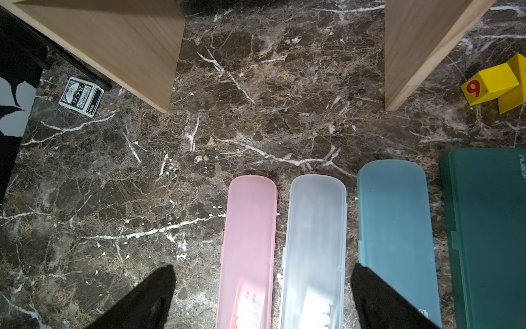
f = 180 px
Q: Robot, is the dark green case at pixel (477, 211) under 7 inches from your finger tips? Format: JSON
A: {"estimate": false}
